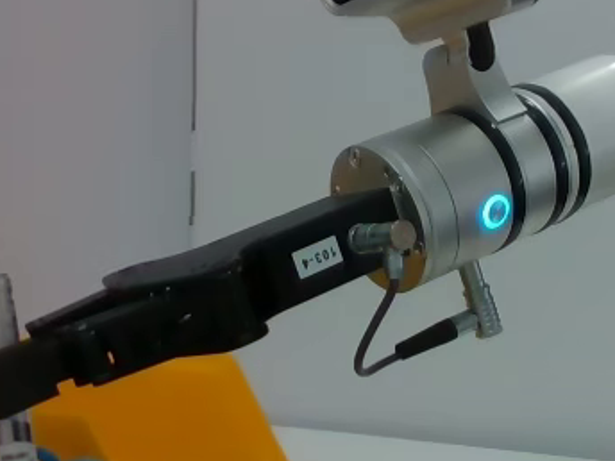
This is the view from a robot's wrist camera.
- What margin of depth does the spot at (201, 435) have over the pen at (4, 429)? Round it. Tell me briefly.
- Something like 18 cm.
- I want to know how far the spot at (201, 435) is from the spot at (122, 259). Round it. Tell me briefly.
- Roughly 30 cm in a straight line.
- how far is the pen at (4, 429) from the spot at (18, 27) in real life
Round it. Tell me briefly.
- Best guess: 38 cm.
